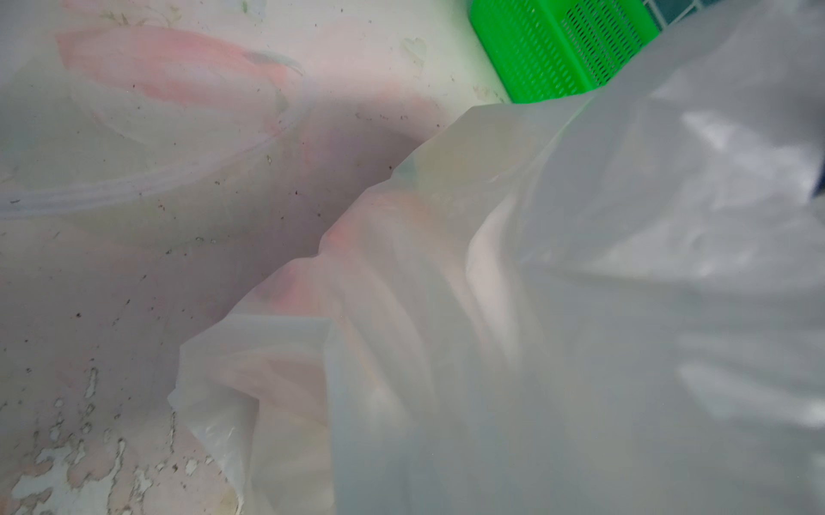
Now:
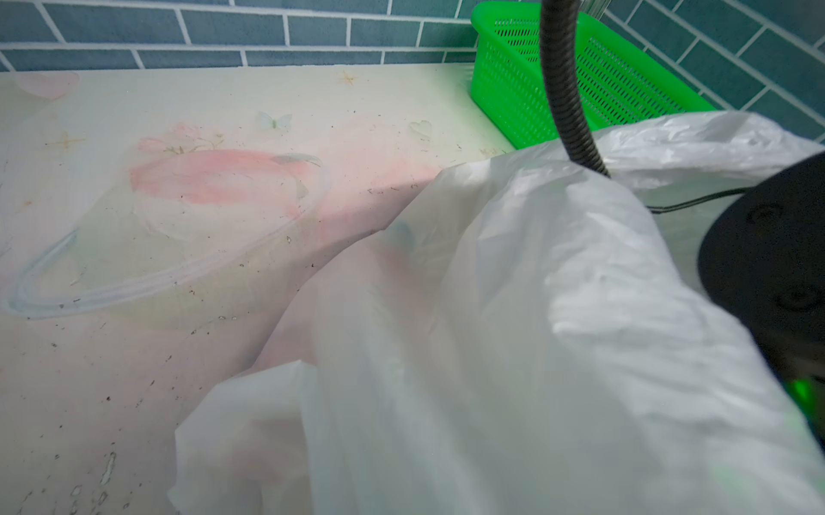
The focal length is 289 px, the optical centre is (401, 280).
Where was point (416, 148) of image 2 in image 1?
[408, 72]
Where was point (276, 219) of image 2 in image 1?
[254, 134]
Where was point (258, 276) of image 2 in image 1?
[237, 197]
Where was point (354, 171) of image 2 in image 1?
[341, 88]
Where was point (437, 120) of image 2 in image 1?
[432, 42]
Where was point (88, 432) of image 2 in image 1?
[60, 347]
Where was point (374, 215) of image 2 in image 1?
[362, 145]
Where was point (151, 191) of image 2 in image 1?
[91, 72]
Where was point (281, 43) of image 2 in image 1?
out of view
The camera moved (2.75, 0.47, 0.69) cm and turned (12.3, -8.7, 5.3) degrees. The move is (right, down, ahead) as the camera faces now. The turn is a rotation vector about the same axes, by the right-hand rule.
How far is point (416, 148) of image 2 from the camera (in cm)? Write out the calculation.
Same point in image 1: (408, 72)
Lens distortion: small, but non-square pixels can throw off triangulation
Depth: about 39.0 cm
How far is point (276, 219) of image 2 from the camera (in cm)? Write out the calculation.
Same point in image 1: (254, 134)
Lens distortion: small, but non-square pixels can throw off triangulation
Depth: about 29.3 cm
